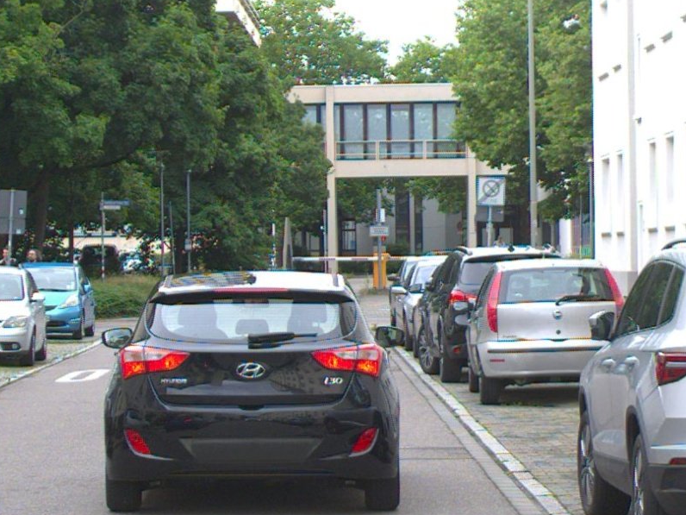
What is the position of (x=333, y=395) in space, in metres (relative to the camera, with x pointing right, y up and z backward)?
(-0.06, -0.79, -16.98)

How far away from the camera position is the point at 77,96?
7951 cm

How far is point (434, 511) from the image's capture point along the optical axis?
58.5 feet

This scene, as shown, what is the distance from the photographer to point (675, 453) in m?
14.1

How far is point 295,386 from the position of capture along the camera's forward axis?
16.8 meters

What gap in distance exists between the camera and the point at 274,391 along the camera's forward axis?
16.9m

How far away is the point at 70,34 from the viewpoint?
3027 inches

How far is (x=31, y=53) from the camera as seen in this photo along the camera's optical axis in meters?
78.4

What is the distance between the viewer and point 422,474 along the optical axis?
2039cm

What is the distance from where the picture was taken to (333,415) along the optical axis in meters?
16.8
